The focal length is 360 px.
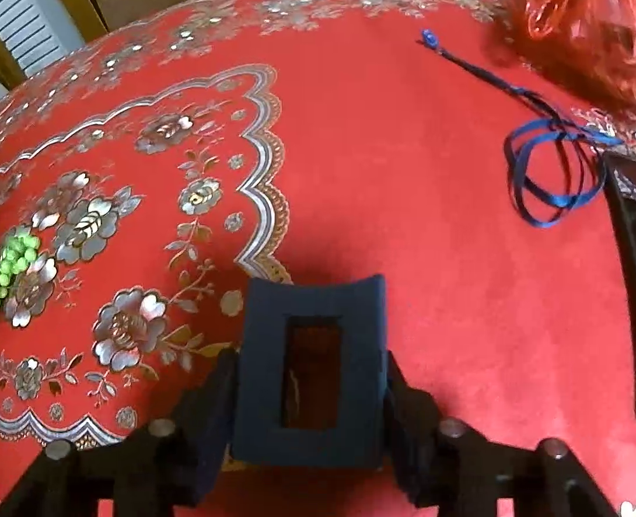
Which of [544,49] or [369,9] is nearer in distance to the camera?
[544,49]

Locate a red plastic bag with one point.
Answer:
(621, 3)

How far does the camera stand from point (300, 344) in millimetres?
144

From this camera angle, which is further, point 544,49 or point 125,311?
point 544,49

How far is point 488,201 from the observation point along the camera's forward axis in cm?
16.5

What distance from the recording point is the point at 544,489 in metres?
0.05

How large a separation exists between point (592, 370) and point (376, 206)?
0.13 meters

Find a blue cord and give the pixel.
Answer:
[545, 172]

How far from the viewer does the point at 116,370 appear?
5.87 inches

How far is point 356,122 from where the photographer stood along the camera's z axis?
204mm

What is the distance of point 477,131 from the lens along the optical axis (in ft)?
0.62

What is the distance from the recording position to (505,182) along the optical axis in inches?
6.65

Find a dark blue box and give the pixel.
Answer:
[312, 335]

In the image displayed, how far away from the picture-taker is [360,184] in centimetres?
18.0

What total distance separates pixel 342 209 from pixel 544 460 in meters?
0.14

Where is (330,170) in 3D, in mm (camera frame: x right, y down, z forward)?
(7, -47, 188)

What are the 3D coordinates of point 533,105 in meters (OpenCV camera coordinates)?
(0.148, -0.104, 0.196)

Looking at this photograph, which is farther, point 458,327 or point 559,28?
point 559,28

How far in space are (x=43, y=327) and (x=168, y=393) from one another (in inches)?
4.15

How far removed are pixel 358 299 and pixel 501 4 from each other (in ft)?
1.27
